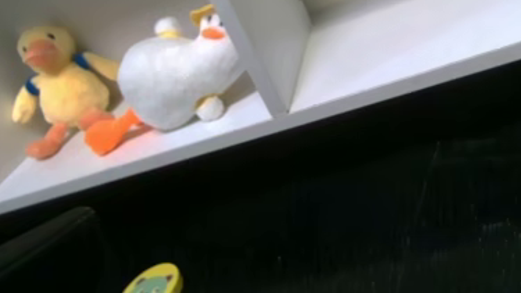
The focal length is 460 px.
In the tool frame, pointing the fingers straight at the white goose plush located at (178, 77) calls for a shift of 4.5 in left and 3.6 in down.
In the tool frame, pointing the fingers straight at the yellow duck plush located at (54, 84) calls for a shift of 10.8 in left and 5.7 in down.
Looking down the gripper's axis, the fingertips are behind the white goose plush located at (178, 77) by 9.3 in.
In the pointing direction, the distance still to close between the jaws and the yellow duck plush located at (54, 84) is 12.7 in.
